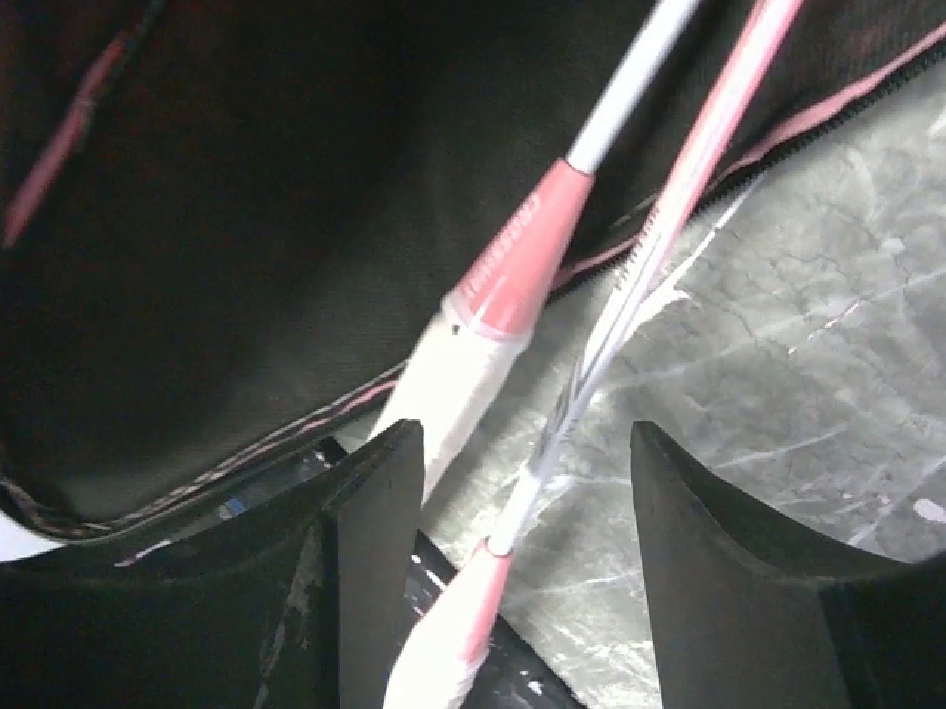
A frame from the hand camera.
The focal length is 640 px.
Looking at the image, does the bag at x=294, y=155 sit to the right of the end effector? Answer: nope
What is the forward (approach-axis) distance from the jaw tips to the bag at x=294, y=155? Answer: 8.9cm
